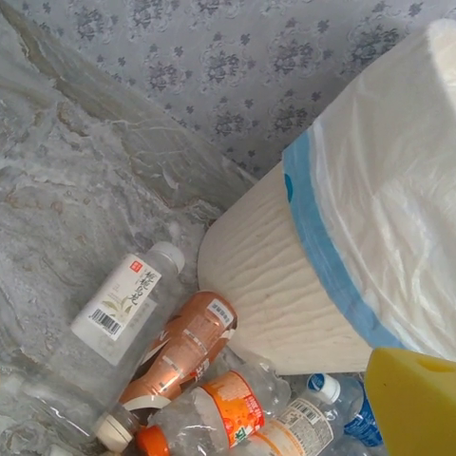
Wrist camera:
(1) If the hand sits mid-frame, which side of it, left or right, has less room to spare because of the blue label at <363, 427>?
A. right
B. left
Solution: A
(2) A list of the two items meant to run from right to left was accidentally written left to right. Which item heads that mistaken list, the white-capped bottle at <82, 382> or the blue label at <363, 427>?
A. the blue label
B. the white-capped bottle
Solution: B
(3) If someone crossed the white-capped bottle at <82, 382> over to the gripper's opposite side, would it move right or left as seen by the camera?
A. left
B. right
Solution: B
